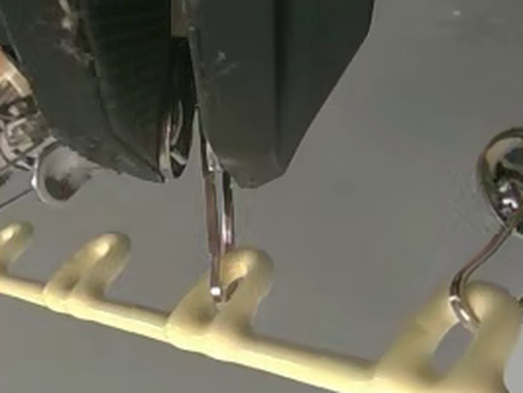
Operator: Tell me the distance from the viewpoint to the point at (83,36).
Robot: 69 millimeters
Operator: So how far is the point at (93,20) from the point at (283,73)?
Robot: 18 millimeters
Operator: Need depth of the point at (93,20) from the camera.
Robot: 68 millimeters
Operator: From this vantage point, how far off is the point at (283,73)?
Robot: 73 millimeters
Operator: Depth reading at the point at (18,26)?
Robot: 70 millimeters
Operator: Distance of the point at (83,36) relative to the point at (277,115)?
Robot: 21 millimeters
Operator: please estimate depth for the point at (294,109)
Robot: 80 millimeters
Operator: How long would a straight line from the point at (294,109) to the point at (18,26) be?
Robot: 28 millimeters
